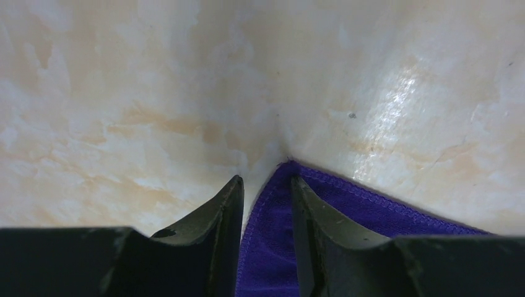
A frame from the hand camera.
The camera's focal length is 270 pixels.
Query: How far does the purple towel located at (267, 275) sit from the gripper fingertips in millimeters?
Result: 74 millimeters
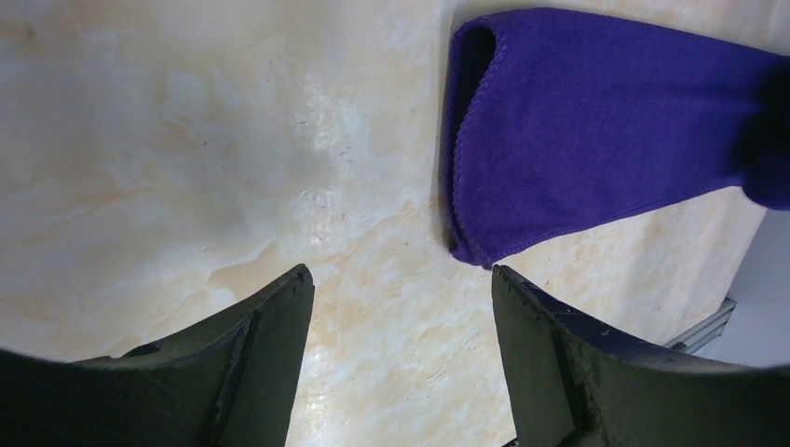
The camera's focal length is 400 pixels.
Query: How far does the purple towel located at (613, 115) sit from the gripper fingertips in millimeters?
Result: 215 millimeters
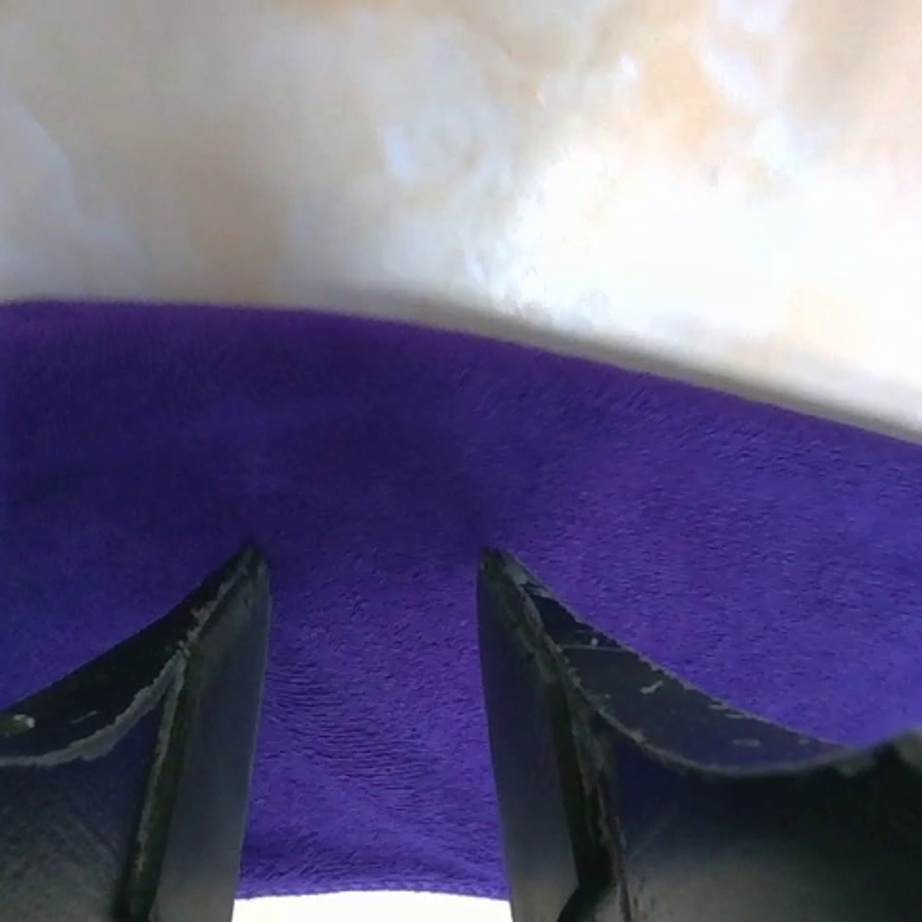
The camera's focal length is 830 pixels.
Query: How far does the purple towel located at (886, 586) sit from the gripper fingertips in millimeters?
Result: 115 millimeters
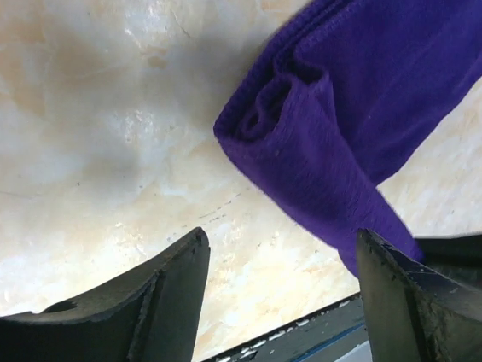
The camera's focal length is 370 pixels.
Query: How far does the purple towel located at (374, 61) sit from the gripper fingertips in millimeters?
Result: 114 millimeters
